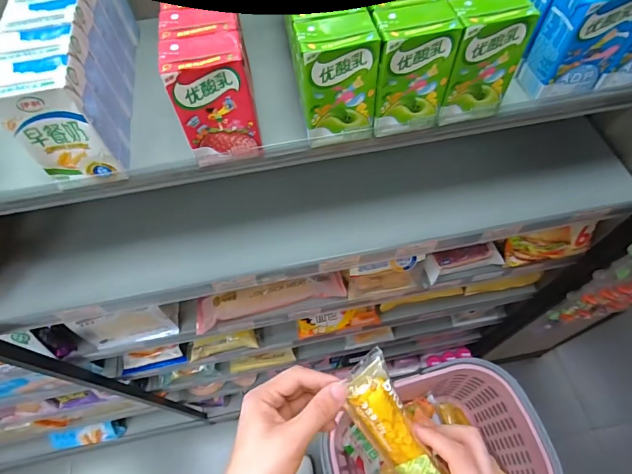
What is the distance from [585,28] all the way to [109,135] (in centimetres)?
43.4

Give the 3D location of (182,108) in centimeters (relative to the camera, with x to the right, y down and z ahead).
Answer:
(-11.3, -10.8, 34.0)

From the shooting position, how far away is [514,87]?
0.438 m

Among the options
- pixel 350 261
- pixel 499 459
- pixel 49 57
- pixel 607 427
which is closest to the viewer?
pixel 49 57

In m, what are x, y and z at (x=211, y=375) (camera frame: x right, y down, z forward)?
(-0.255, 0.339, 0.981)

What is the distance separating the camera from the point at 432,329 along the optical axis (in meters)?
1.055

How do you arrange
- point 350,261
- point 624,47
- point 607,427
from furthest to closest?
point 607,427
point 350,261
point 624,47

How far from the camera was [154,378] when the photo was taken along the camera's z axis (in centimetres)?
97.9

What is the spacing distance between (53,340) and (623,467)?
75.85 inches

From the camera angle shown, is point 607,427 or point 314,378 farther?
point 607,427

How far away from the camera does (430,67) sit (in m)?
0.347

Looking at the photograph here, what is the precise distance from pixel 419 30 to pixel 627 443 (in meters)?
1.888

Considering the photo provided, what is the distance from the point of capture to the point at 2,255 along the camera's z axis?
566 millimetres

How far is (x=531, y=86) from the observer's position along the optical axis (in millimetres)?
414

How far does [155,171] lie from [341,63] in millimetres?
207

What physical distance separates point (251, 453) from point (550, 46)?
0.453 metres

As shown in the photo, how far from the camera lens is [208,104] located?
0.343 metres

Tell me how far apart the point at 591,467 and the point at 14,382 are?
6.219 ft

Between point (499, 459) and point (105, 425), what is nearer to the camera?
point (499, 459)

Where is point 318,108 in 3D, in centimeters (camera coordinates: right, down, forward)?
(0.3, -11.7, 36.5)

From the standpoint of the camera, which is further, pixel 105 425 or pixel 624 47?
pixel 105 425

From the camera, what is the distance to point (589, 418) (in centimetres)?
158.8

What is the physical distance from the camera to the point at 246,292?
0.650 m
